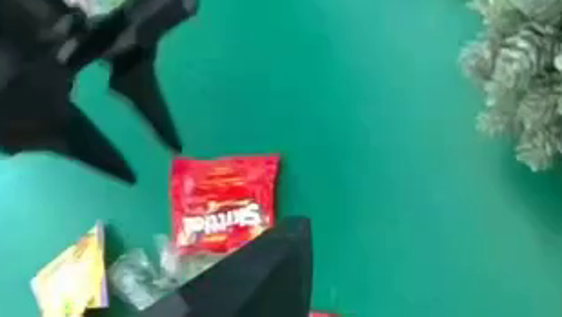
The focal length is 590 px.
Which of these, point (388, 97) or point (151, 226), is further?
point (151, 226)

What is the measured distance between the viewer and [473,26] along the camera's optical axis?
394mm

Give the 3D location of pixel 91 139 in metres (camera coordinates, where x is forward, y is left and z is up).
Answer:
(0.383, 0.112, 0.012)

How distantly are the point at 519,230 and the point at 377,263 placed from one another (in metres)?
0.090

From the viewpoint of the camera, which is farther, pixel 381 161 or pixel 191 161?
pixel 191 161

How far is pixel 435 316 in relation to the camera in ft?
1.109

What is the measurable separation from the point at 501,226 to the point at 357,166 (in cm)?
10.5

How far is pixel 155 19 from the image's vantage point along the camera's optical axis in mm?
334

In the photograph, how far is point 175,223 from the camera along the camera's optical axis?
0.438 m

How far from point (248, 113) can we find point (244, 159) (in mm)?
40

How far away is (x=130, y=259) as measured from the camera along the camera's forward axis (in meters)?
0.444

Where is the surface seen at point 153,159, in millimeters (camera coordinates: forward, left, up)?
(477, 95, -1)

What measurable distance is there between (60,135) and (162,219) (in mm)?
110

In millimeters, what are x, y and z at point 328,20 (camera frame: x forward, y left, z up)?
(451, -37, 105)

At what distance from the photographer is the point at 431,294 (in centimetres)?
34.3

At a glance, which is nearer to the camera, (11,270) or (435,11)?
(435,11)

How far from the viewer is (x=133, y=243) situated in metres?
0.455

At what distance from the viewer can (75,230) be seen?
1.590ft

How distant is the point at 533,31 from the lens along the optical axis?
0.841 ft

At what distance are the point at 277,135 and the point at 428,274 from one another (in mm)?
151

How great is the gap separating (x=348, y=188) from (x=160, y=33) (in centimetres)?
15.1

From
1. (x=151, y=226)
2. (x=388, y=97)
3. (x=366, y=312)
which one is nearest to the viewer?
(x=366, y=312)

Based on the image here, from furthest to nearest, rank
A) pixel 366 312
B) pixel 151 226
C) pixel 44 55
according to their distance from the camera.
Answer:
pixel 151 226
pixel 366 312
pixel 44 55
